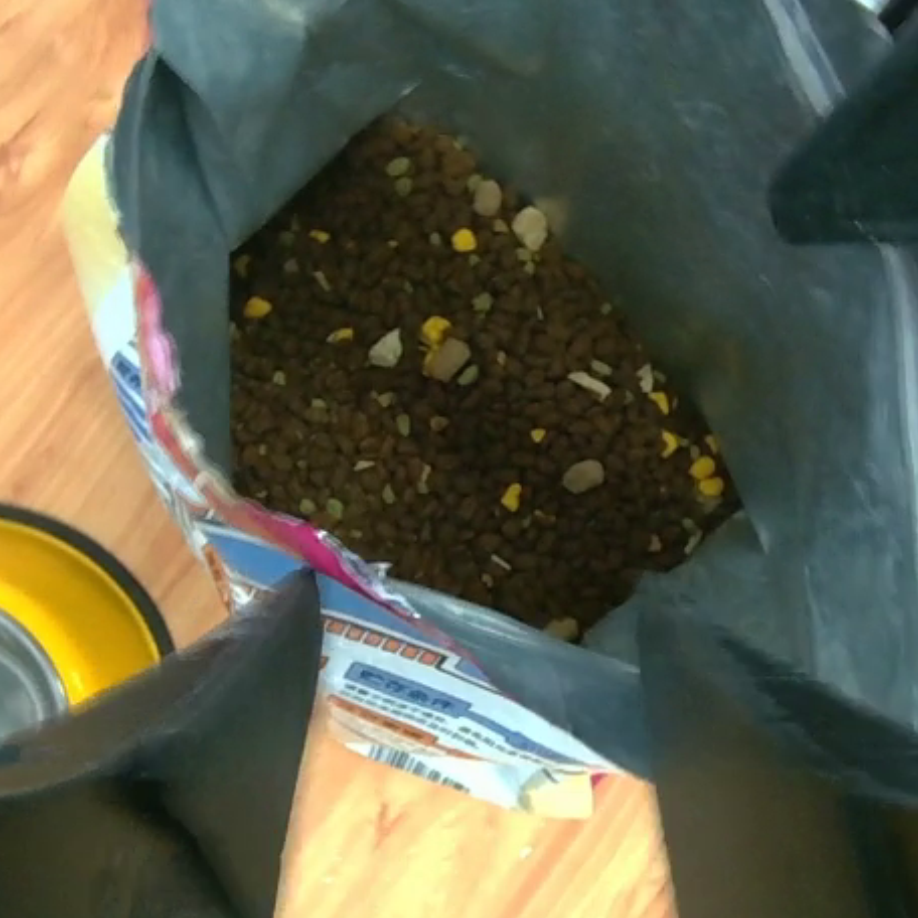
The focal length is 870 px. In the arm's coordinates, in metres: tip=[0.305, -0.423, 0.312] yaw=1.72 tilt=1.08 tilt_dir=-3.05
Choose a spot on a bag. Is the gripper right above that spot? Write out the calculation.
Bag: at (629, 101)
Going straight down, the gripper lands at: (418, 626)
Offset right in the image ≈ 0.046 m
Offset up in the image ≈ 0.136 m
Image right, in the arm's axes = (cos(yaw), sin(yaw)) = (cos(1.72), sin(1.72)) = (-0.149, 0.989)
Image up, in the arm's axes = (-sin(yaw), cos(yaw)) = (-0.989, -0.149)
Move = offset right × image right + offset up × image up = 0.046 × (-0.149, 0.989) + 0.136 × (-0.989, -0.149) = (-0.141, 0.025) m
Target = tip + move = (0.305, -0.423) + (-0.141, 0.025) = (0.164, -0.398) m
Distance to move = √((-0.141)² + 0.025²) = 0.143 m
Lined up (within 0.02 m)? 0.143 ≥ 0.02, so no
